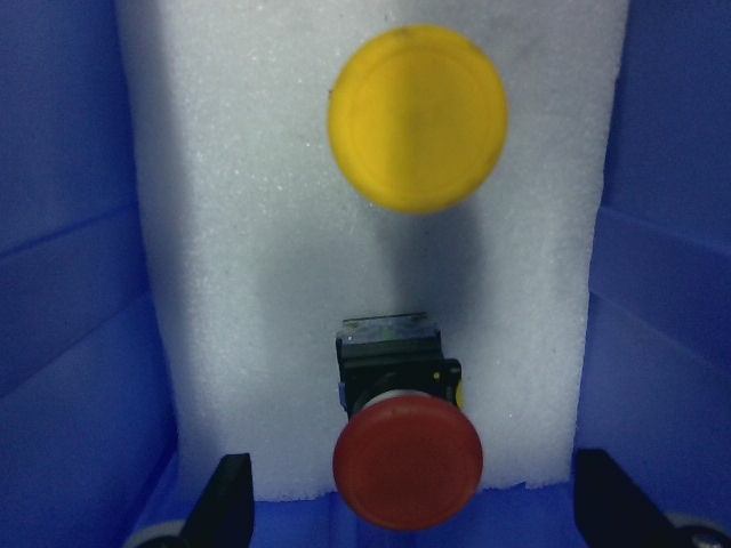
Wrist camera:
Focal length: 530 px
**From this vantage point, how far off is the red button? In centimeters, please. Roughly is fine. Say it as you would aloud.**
Thirteen centimetres.

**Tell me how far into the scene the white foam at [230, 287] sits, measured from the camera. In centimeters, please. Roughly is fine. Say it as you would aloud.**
Twenty centimetres.

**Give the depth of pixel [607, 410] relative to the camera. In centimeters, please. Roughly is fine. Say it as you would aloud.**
Twenty centimetres.

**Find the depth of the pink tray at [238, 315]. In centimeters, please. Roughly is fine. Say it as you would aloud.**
Pink tray not visible.

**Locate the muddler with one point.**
Not in frame.

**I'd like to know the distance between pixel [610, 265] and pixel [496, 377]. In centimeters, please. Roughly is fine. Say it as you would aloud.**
Six centimetres.

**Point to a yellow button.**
[417, 118]

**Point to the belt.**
No belt in view.

